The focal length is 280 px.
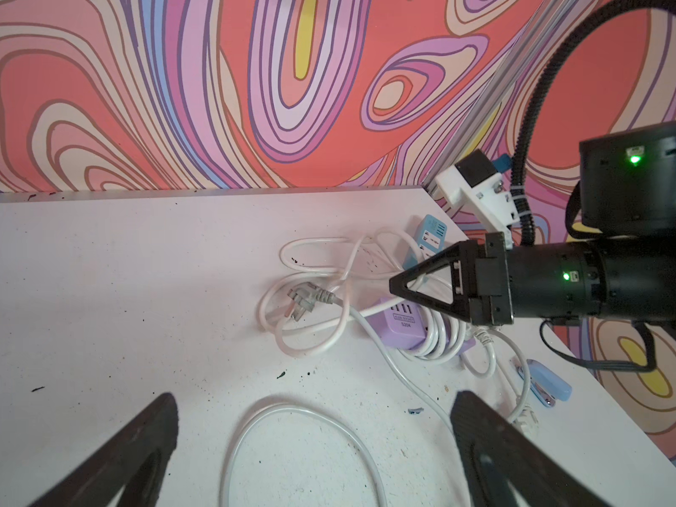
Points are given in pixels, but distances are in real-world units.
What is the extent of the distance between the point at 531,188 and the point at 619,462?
0.445 m

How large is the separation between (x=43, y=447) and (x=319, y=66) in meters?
0.516

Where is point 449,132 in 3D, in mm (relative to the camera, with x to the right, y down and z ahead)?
(262, -271, 697)

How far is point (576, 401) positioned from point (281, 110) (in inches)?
24.81

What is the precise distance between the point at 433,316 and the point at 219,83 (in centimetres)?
41.2

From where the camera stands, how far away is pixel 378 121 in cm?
57.2

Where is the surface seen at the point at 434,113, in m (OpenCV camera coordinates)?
(0.205, -0.284, 0.631)

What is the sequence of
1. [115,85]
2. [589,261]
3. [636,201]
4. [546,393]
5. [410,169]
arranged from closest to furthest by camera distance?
[636,201] < [589,261] < [115,85] < [546,393] < [410,169]

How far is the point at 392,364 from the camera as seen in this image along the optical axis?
0.363 metres

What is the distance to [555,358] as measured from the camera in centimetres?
51.7

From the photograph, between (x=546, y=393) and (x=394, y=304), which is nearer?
(x=394, y=304)

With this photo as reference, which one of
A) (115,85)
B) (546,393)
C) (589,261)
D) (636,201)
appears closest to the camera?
(636,201)

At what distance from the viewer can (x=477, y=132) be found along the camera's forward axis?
699 millimetres

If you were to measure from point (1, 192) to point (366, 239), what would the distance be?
52.6 centimetres

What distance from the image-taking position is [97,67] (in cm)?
30.1

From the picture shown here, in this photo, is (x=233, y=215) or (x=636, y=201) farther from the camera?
(x=233, y=215)

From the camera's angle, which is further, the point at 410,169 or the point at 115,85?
the point at 410,169

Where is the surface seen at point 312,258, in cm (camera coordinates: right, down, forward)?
(-4.2, 0.7, 44.9)

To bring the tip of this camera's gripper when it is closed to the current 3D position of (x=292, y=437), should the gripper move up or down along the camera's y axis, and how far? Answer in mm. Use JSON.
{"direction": "down", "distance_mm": 120}

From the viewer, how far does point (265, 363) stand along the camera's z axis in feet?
1.024

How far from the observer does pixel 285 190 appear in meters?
0.539

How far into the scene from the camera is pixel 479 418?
8.3 cm

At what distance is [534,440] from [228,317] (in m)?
0.418

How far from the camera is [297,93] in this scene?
1.473 ft

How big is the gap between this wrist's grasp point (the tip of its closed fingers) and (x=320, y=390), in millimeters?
243

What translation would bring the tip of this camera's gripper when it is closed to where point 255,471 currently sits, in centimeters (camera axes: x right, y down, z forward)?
(-6.6, 13.3, 15.3)

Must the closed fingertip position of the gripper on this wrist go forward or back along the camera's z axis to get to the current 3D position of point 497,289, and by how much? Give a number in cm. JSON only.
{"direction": "forward", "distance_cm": 14.2}
